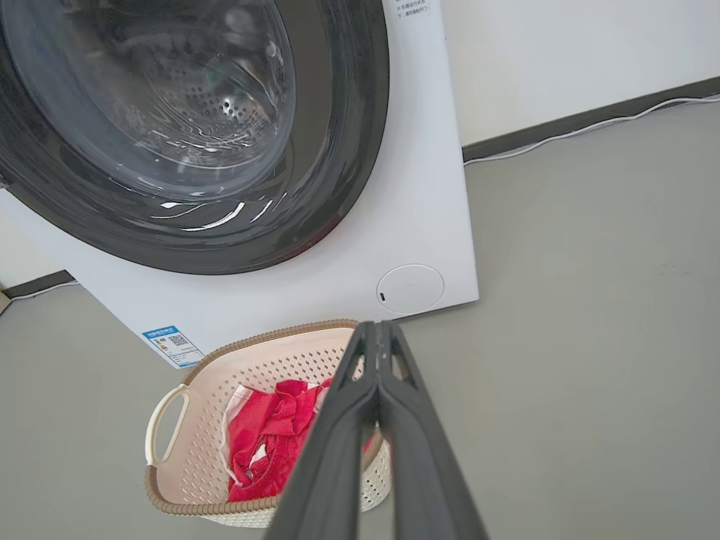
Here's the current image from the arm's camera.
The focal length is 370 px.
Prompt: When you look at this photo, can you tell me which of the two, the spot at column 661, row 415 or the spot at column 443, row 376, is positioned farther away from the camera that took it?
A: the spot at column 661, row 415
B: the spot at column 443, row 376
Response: B

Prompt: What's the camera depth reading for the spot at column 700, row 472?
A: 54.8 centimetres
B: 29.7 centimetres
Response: B

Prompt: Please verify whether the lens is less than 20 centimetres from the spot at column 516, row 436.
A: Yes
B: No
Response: B

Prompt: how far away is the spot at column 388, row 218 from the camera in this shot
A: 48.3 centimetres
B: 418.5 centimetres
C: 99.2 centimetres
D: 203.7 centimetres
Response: A

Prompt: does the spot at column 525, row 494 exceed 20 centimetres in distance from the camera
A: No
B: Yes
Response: B

